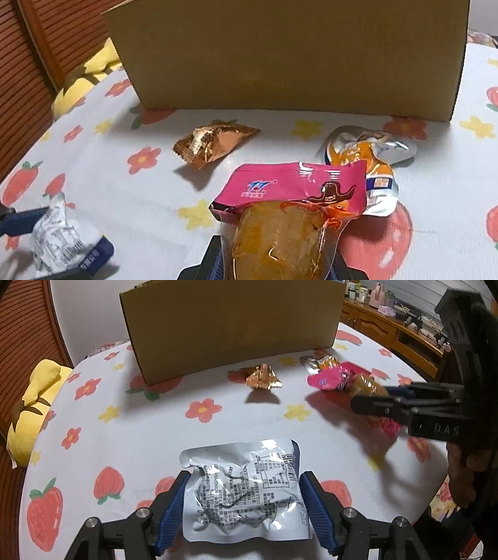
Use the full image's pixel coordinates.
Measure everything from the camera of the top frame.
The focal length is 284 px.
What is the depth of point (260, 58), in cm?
20.2
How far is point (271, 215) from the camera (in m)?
0.11
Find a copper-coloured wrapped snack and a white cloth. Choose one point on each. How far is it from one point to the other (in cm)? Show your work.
Copper-coloured wrapped snack: pixel (213, 143), depth ~ 19.0 cm
White cloth: pixel (487, 279), depth ~ 10.6 cm
Offset across the image ~ 16.6 cm
Depth offset = 19.0 - 10.6 = 8.4 cm
Straight-line distance = sqrt(offset across the image**2 + depth offset**2) = sqrt(16.6**2 + 8.4**2) = 18.6 cm
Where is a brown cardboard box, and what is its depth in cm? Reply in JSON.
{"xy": [288, 40], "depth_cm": 18.3}
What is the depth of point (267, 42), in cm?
19.0
